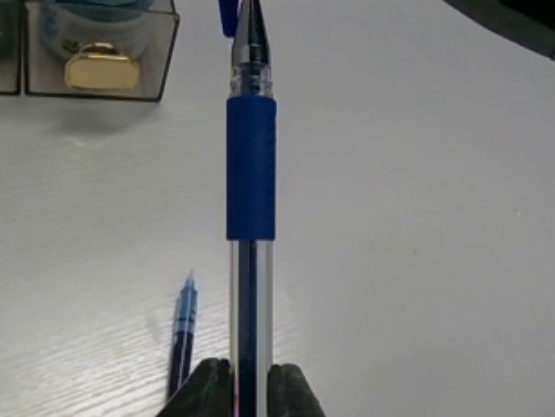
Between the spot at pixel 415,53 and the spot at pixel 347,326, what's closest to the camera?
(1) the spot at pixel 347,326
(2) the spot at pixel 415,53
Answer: (1)
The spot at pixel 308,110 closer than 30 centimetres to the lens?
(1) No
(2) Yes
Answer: (1)
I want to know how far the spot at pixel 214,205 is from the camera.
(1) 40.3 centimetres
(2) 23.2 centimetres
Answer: (1)
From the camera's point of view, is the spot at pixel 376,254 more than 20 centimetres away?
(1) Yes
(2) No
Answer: (1)
